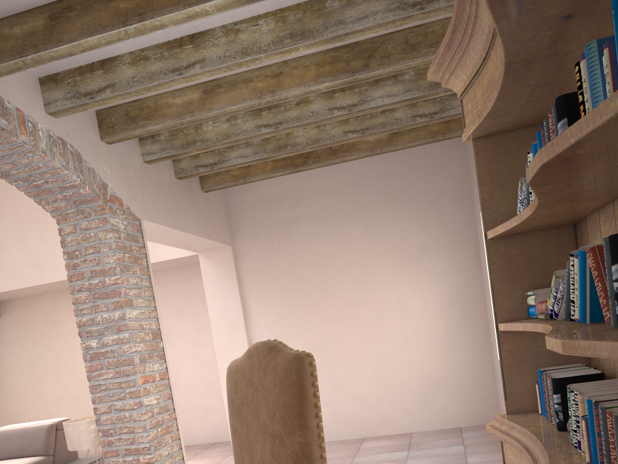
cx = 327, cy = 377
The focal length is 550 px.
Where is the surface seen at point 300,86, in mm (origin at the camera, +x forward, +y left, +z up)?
(3377, 168, 1798)

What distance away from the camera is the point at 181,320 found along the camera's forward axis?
270 inches

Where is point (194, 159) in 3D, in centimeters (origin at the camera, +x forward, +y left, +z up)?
(466, 113, 186)

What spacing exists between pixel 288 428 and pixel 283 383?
0.14 meters

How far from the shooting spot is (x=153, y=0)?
2.41m

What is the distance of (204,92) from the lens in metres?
3.50

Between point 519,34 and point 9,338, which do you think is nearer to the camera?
point 519,34

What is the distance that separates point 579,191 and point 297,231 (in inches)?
192

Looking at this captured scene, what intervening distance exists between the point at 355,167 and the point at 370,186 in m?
0.25

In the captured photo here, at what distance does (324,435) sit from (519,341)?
438cm

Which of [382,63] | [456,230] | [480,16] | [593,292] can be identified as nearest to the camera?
[593,292]

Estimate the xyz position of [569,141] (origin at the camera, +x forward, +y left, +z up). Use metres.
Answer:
(0.72, -0.32, 0.31)

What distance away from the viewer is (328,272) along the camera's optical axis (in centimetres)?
575

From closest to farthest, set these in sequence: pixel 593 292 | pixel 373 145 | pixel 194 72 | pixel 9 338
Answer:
1. pixel 593 292
2. pixel 194 72
3. pixel 373 145
4. pixel 9 338

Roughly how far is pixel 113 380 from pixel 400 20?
280 cm

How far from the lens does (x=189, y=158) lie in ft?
15.3

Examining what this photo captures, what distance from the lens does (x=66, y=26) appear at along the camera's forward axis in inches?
98.7

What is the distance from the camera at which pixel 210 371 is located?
6874 mm

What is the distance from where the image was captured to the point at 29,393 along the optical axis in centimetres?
743

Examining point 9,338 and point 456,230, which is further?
point 9,338

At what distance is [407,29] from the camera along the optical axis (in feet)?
10.6

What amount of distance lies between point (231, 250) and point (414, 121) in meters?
2.40

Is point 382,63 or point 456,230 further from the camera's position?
point 456,230
